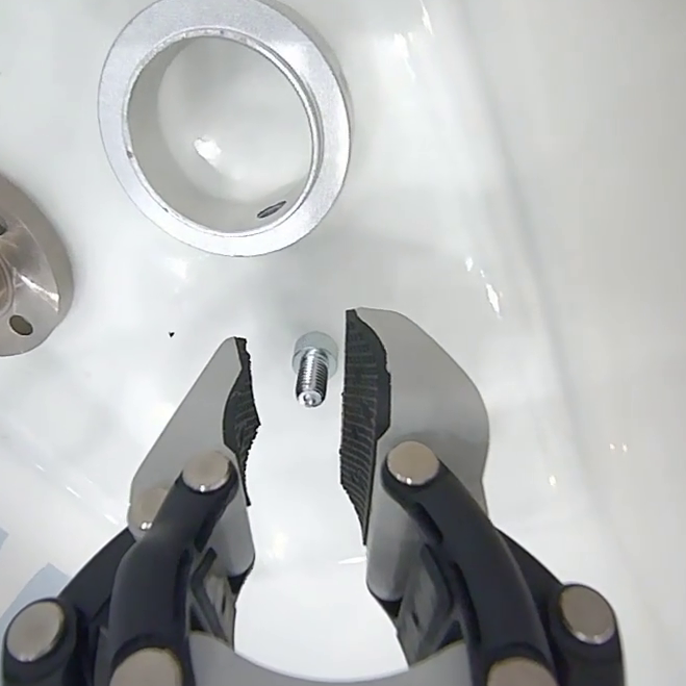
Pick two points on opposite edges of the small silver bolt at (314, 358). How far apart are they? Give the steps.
True size ≈ 2.1 cm
Edge pixels: (314, 331), (314, 407)
Apparent size = 407 - 331 = 76 px
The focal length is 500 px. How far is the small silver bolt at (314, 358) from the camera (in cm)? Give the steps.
Depth = focal length · true size / apparent size = 500 · 2.1 / 76 = 13.8 cm
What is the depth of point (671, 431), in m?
0.155
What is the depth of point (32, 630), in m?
0.067
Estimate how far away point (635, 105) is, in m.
0.101
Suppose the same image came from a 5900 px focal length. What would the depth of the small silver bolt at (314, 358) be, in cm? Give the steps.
Depth = focal length · true size / apparent size = 5900 · 2.1 / 76 = 163.0 cm
